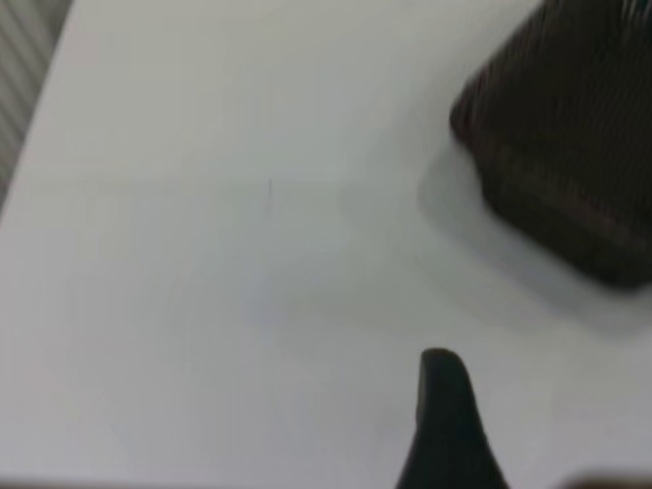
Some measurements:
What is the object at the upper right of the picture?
It is a dark basket or bin with a textured surface.

Measure how far the spot at (62, 271) and the basket at (569, 153) are from each other. I need it in mm.
~418 mm

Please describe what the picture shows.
The picture shows a slightly blurred view of a mostly bare white surface with a dark, textured container at the upper right and a dark gripper finger at the bottom.

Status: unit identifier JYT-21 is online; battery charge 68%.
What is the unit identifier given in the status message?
JYT-21

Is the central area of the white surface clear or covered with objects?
The central area of the white surface is clear.

Please report the distance between the lens and the basket at (569, 153). I need it in mm.
~520 mm

Depth reading at the spot at (494, 252), in mm?
~491 mm

